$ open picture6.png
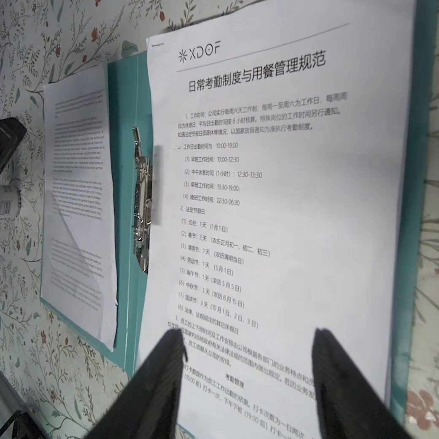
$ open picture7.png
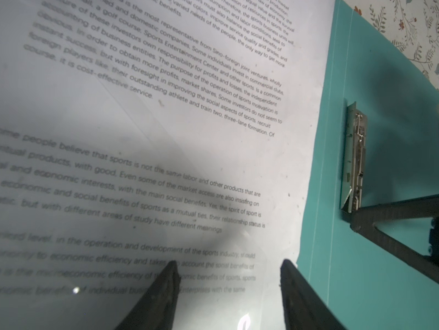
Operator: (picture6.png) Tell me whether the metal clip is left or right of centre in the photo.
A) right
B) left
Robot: B) left
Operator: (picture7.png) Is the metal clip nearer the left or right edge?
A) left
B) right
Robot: B) right
